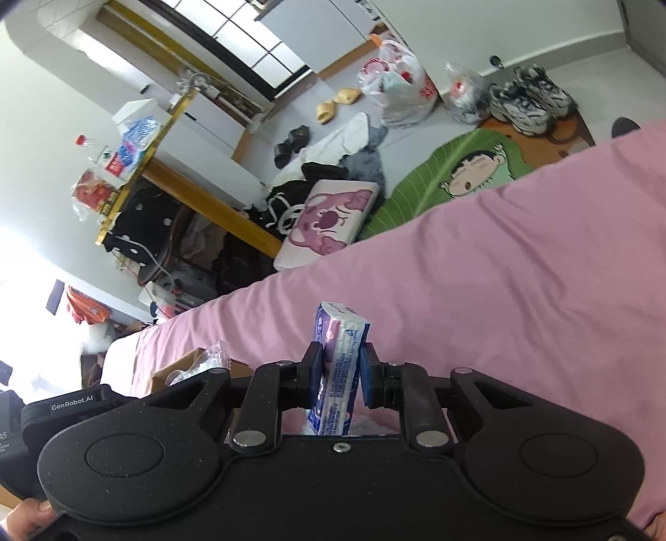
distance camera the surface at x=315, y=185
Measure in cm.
around 110.7 cm

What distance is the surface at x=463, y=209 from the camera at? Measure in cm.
around 25.0 cm

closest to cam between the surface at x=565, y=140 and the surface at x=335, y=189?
the surface at x=565, y=140

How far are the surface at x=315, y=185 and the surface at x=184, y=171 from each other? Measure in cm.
around 67.6 cm

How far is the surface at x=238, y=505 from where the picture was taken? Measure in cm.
around 3.8 cm

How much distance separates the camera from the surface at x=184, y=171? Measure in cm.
around 125.9 cm

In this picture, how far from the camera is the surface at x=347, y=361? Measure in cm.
around 12.2 cm

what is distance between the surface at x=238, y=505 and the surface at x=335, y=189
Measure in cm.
around 104.0 cm

